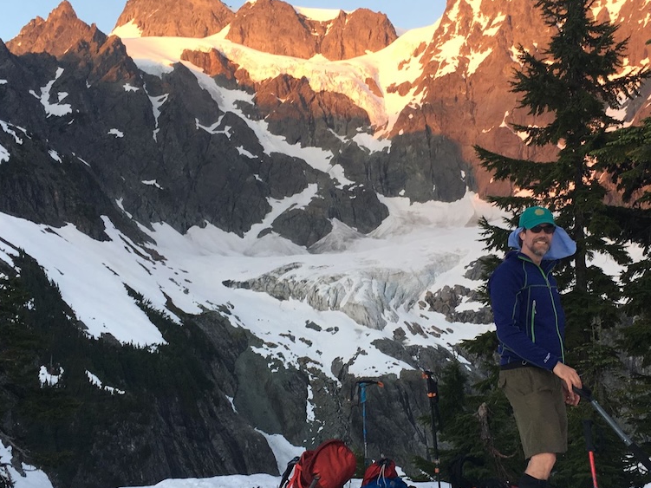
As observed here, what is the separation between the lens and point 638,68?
15.6 metres

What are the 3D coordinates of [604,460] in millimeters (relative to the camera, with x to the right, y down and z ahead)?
(6526, 5063, 13062)

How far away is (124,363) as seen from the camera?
5801 centimetres

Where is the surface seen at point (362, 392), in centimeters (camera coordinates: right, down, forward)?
(55, 214, 844)

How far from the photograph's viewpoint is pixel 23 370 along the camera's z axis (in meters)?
18.4

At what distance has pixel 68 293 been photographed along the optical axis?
63061mm

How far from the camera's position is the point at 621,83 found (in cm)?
1415

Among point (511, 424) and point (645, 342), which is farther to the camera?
point (511, 424)

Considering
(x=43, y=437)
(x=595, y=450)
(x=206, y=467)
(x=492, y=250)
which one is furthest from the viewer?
(x=206, y=467)

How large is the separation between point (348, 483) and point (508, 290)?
3859 millimetres

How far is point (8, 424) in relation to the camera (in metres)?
41.1

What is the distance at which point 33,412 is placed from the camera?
1718 centimetres

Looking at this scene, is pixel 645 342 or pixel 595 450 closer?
pixel 595 450

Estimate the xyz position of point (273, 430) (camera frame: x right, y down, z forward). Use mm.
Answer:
(-6467, 23804, 75493)

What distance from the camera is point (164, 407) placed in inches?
2330

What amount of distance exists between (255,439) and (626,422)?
194 feet

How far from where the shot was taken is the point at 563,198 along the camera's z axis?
1384 centimetres

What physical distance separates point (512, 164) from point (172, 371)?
5592 centimetres

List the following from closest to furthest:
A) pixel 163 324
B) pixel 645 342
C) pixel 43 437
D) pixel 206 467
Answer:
pixel 645 342 → pixel 43 437 → pixel 206 467 → pixel 163 324

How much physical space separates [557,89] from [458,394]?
11.2 meters

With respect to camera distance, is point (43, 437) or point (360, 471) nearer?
point (360, 471)

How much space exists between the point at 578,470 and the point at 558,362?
10.3 metres

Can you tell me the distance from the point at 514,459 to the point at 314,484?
37.0 ft
